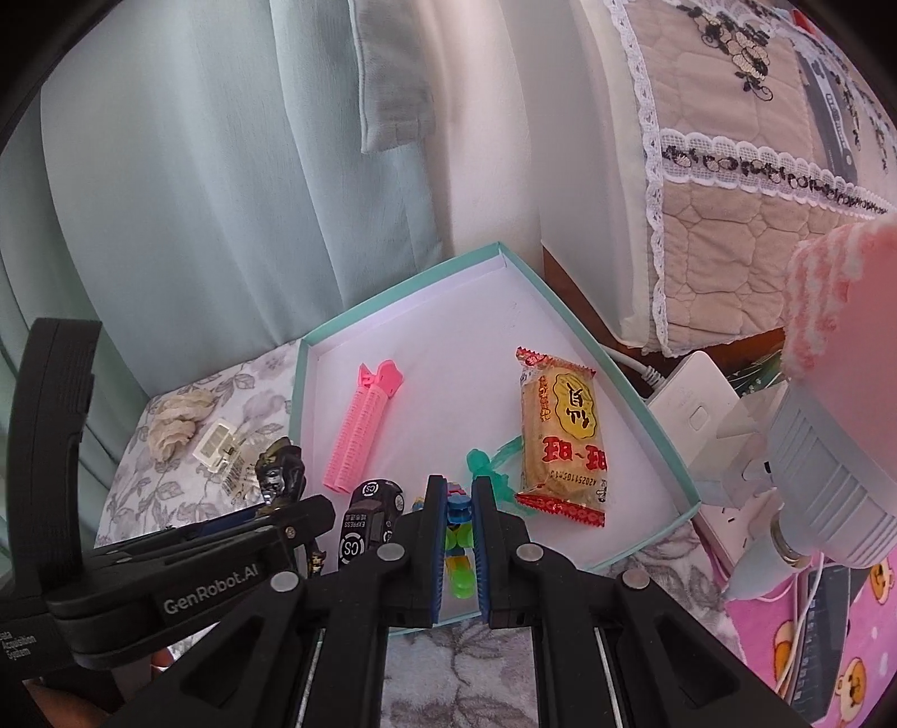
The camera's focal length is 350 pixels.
Q: gripper aperture needed for the snack packet? Roughly is fine. Write numbers in words.
A: forty-three millimetres
Q: Distance, the colourful block toy located at (457, 537) to the black toy car located at (368, 514)? Roughly is fine. Write numbers in words.
A: eighty-four millimetres
Q: depth from camera for the colourful block toy
Roughly is fine. Write numbers in words.
A: one hundred twenty millimetres
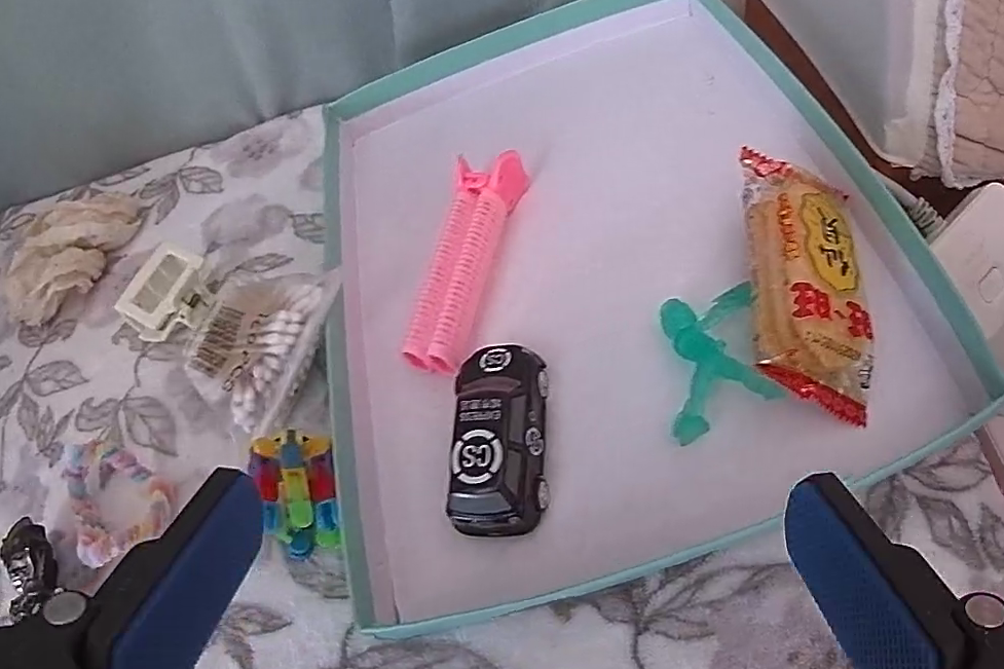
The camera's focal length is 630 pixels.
Q: Distance, the pink hair roller located at (462, 274) to the black toy car located at (498, 454)? Roughly is fine. Write numbers in words.
A: eighty-four millimetres
Q: depth from camera for the black toy car
Roughly is fine. Write numbers in words.
A: two hundred three millimetres
